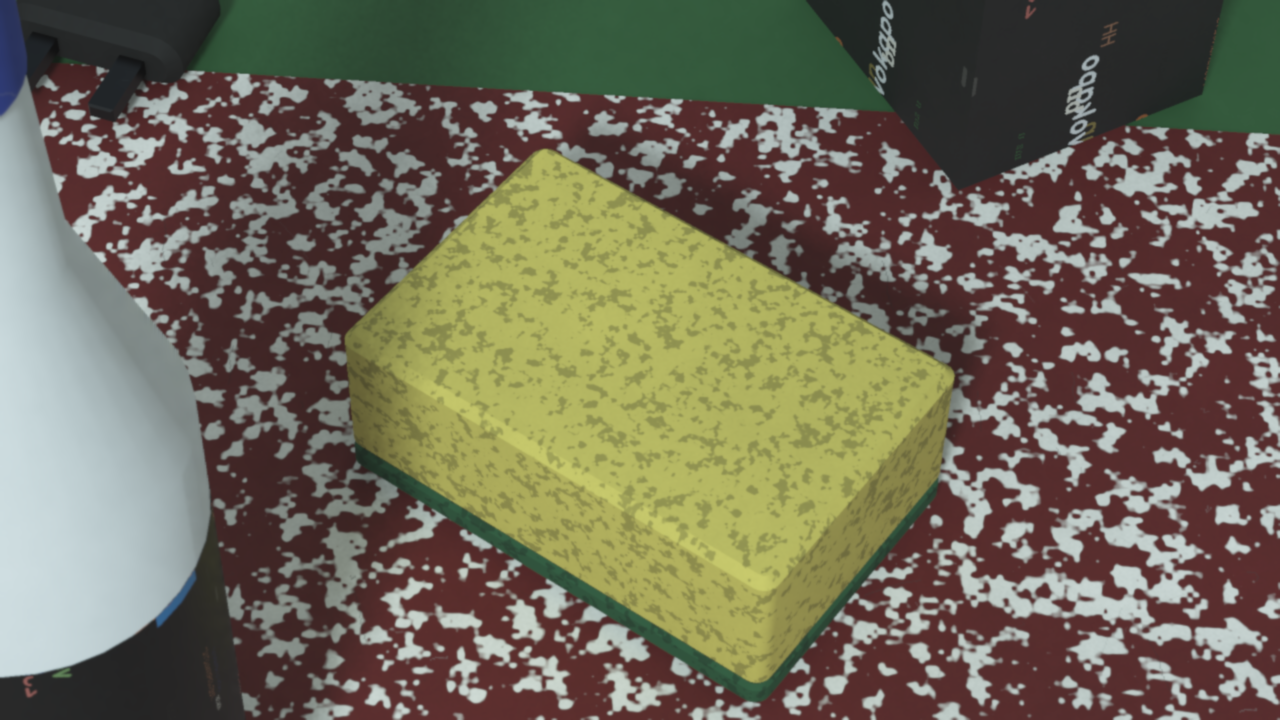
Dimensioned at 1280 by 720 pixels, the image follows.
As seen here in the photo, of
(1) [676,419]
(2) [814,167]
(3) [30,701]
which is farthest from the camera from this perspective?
(2) [814,167]

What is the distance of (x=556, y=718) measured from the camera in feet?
1.94

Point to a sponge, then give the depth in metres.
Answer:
(649, 419), 0.586 metres

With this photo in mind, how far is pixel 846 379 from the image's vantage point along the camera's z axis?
0.59m

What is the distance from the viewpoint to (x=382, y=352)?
1.956ft

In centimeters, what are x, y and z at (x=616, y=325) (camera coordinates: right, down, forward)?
(-0.5, -0.7, 60.1)

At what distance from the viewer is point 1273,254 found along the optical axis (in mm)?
671

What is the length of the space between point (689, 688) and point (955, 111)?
0.15 meters

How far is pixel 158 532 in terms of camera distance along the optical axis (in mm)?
454

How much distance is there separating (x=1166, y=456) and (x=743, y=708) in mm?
110

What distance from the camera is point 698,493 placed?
57.5cm

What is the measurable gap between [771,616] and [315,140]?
183 millimetres

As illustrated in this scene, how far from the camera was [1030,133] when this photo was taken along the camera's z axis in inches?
26.71

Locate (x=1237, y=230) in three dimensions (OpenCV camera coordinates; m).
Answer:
(0.133, -0.029, 0.675)

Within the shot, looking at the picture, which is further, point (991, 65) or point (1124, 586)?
point (991, 65)

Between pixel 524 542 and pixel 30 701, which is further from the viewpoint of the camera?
pixel 524 542

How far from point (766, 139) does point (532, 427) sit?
0.13 meters

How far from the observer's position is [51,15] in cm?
69.3
